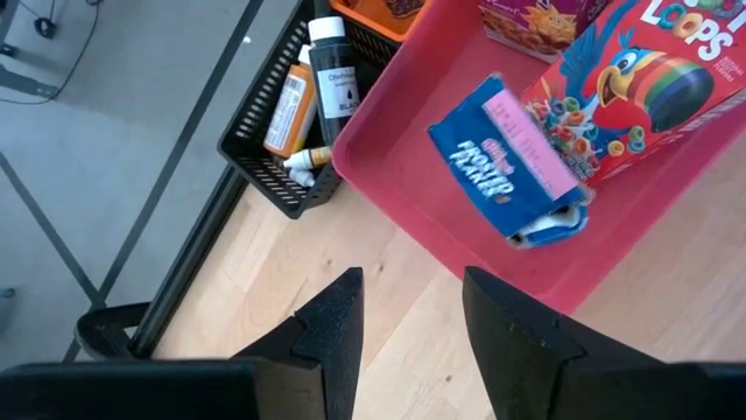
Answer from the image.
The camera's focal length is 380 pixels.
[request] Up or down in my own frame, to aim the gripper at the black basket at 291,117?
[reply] Up
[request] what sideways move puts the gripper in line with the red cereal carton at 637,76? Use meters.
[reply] Right by 0.124 meters
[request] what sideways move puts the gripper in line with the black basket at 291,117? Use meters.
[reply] Left by 0.082 meters
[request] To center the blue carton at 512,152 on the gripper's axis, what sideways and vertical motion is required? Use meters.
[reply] Right by 0.051 meters and up by 0.023 meters
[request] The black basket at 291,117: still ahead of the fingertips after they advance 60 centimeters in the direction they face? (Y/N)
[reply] N
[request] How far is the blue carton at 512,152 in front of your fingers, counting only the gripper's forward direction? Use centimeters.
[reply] 7.4 centimeters
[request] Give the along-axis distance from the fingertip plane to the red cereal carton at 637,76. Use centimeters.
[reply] 11.0 centimeters
